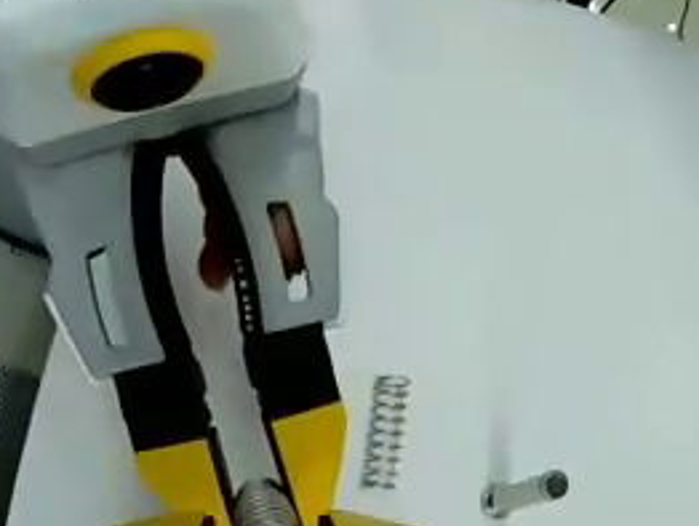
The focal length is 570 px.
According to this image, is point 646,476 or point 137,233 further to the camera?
point 646,476

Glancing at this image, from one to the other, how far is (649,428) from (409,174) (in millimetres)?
197

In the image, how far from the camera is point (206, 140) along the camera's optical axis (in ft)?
0.465

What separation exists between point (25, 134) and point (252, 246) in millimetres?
65

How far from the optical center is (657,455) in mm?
259

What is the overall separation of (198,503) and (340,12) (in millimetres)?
367

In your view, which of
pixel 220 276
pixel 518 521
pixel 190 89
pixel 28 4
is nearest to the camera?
pixel 28 4

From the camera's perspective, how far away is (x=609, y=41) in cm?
44.2

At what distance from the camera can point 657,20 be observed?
6.071 ft

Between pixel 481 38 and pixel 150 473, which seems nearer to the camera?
pixel 150 473

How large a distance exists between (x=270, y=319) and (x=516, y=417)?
16.3 centimetres

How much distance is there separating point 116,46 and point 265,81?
0.041m

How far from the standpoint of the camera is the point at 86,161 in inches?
5.20

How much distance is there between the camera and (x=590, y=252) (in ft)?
1.041

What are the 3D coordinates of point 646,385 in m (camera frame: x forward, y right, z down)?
(0.279, 0.168, 0.065)

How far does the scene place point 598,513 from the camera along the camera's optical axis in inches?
9.45

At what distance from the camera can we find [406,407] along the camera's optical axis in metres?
0.255

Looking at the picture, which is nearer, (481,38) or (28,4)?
(28,4)

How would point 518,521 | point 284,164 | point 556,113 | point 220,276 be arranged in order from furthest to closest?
point 556,113, point 518,521, point 220,276, point 284,164

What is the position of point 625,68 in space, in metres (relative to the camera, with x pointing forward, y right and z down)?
(0.425, 0.242, -0.163)

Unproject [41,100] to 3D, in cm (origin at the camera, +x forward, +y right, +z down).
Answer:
(9.2, -5.7, -3.2)

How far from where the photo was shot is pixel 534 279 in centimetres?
30.2

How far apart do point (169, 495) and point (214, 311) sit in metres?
0.135
